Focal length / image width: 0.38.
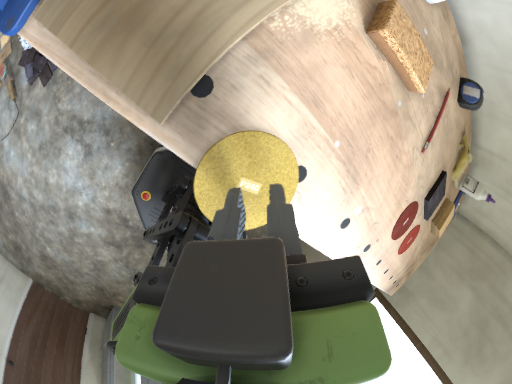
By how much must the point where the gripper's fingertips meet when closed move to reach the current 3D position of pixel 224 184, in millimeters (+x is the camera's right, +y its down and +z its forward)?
(-28, -13, 7)

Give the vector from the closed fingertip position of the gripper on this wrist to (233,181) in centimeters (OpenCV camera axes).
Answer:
(-2.1, -1.6, 0.9)

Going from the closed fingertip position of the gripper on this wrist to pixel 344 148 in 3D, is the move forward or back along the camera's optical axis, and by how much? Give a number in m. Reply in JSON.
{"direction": "forward", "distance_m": 0.031}

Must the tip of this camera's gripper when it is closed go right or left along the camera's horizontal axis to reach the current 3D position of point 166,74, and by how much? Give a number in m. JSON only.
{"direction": "left", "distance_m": 0.058}

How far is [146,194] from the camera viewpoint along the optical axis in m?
0.758

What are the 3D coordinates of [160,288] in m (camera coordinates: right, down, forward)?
(-0.039, 0.039, 0.065)

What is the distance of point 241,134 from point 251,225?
0.303 ft

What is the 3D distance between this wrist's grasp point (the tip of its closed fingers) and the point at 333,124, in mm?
106

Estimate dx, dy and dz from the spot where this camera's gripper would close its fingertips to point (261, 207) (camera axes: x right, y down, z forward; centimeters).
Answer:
(0.4, 0.8, 3.0)

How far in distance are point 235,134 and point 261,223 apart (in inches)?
3.75

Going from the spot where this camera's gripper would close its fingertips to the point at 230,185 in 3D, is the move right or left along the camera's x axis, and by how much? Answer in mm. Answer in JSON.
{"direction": "left", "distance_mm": 23}

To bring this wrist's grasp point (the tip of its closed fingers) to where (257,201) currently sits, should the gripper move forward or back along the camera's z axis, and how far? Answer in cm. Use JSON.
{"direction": "forward", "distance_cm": 2.6}

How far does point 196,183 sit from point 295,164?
9.2 centimetres

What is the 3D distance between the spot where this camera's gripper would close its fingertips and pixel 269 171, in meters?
0.031

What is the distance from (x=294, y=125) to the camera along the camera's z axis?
0.161 meters

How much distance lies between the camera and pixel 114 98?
0.347 ft

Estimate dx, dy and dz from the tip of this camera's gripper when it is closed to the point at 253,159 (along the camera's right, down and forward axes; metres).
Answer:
(-0.003, -0.034, 0.005)

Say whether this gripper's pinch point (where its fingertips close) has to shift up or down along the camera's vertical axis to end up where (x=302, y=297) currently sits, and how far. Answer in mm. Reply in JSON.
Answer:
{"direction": "down", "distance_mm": 29}

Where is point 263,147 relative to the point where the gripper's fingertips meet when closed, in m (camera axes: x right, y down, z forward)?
(0.005, -0.044, 0.003)

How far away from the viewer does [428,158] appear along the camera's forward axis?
26.3cm
